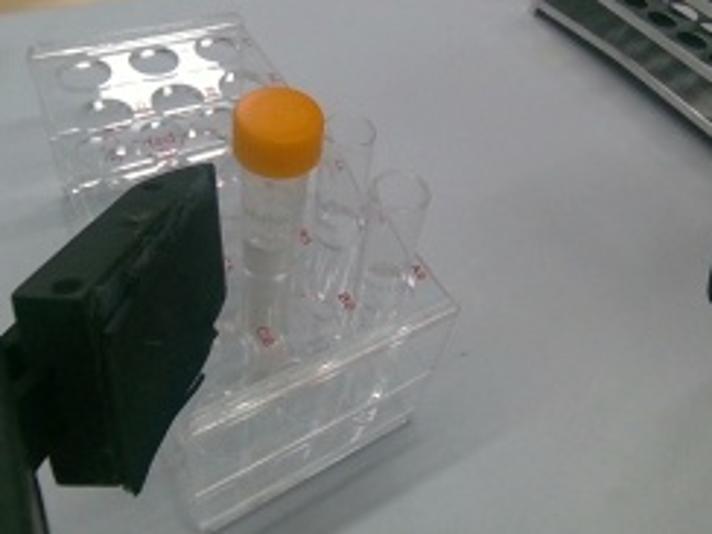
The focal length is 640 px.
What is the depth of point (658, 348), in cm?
26.9
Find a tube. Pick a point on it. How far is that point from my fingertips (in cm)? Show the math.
Where the fingertips would meet: at (456, 231), depth ≈ 11.4 cm
Tube: at (275, 132), depth ≈ 14.0 cm
Forward = object depth − fingertip depth = 14.0 − 11.4 = 2.6 cm
Right of the fingertips ≈ -3.7 cm
Down from the fingertips ≈ -2.0 cm
Distance = √(forward² + right² + down²) = √(2.6² + (-3.7)² + (-2.0)²) = 4.9 cm
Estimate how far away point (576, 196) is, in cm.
32.5
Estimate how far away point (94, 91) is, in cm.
21.2
